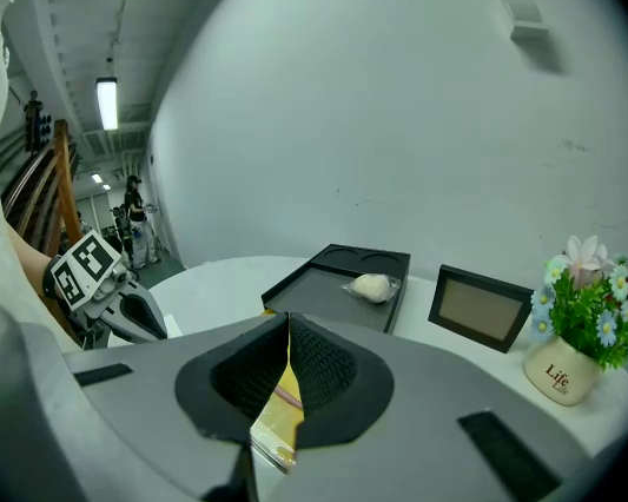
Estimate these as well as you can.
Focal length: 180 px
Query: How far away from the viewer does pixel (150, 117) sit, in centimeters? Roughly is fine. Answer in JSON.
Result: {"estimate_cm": 148}
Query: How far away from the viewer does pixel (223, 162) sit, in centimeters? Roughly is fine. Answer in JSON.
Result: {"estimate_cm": 76}
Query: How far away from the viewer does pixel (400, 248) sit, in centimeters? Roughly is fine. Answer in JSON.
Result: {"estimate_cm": 45}
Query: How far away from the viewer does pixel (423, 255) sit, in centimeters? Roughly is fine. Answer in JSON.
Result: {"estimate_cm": 42}
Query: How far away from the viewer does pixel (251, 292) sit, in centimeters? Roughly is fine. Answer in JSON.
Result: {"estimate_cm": 44}
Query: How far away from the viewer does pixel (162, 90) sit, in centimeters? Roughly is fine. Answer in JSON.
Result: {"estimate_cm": 102}
